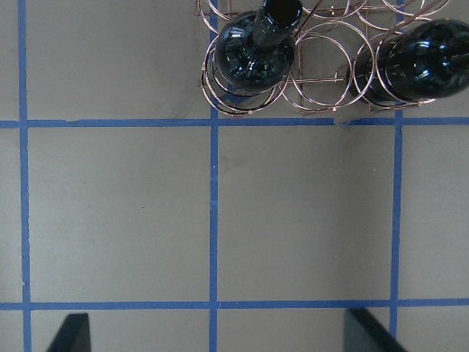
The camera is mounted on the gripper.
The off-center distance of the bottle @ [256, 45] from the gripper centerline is 4.7 cm right.
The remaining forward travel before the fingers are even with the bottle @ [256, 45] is 19.2 cm.
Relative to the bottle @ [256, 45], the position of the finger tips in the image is lower.
